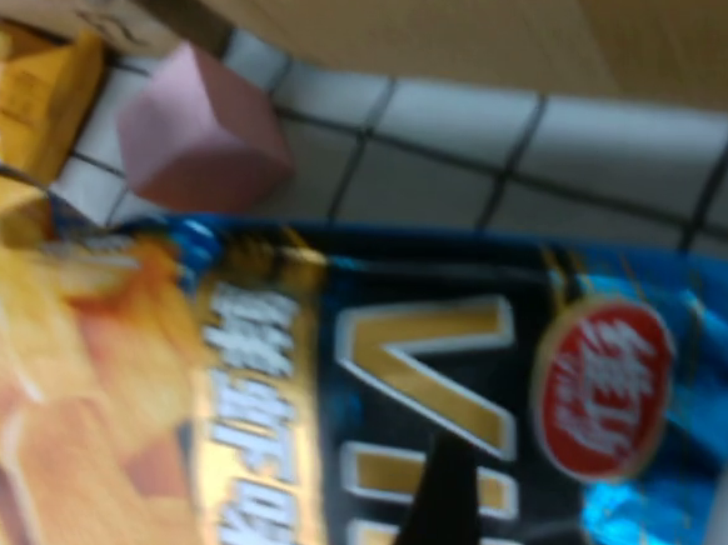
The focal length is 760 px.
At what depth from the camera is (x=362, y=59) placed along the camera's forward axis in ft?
0.727

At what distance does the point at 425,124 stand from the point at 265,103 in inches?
2.29

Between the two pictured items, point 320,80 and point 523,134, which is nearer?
point 523,134

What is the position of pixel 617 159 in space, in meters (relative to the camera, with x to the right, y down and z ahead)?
(0.061, -0.027, 0.183)

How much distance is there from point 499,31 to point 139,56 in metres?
0.174

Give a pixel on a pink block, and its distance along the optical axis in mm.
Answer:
(203, 133), 212 mm

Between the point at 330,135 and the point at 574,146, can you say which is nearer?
the point at 574,146

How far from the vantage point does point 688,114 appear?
0.177 m

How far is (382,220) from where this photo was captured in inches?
8.41

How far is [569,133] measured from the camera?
0.192 m

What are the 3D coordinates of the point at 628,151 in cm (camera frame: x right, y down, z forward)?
(6.3, -2.9, 18.2)

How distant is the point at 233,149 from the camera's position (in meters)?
0.218

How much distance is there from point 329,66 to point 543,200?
0.291ft

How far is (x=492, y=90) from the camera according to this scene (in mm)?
208

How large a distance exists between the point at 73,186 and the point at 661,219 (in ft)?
0.726

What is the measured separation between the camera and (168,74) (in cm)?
22.8

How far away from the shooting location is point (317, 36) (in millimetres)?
219
